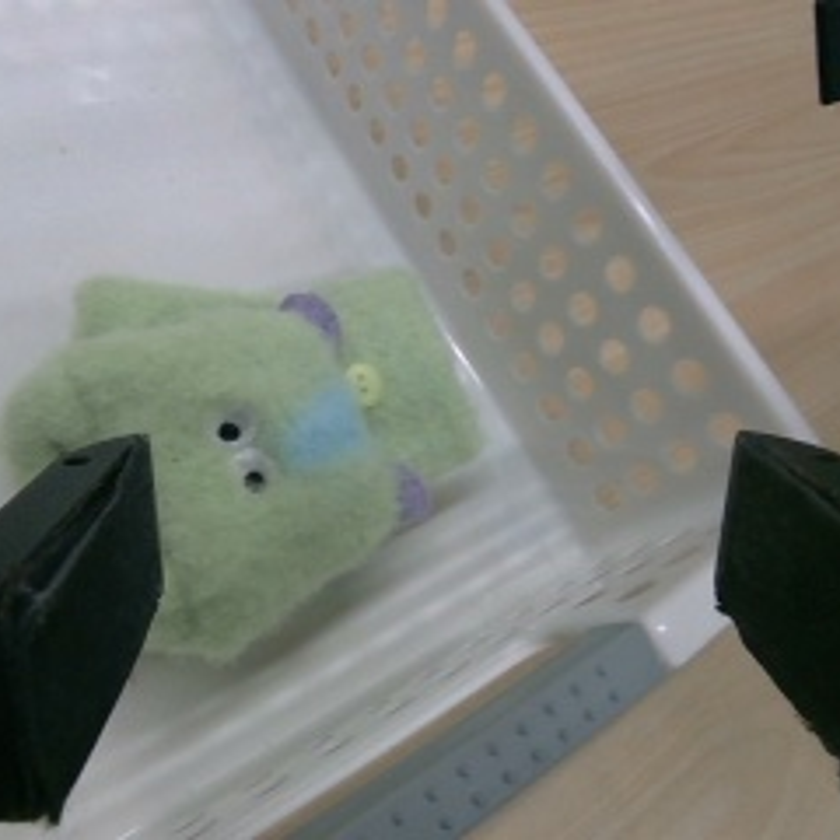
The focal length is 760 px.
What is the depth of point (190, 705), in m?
0.180
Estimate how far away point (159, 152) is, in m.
0.241
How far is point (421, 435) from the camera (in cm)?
19.2
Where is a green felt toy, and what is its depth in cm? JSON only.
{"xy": [292, 393], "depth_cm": 15.8}
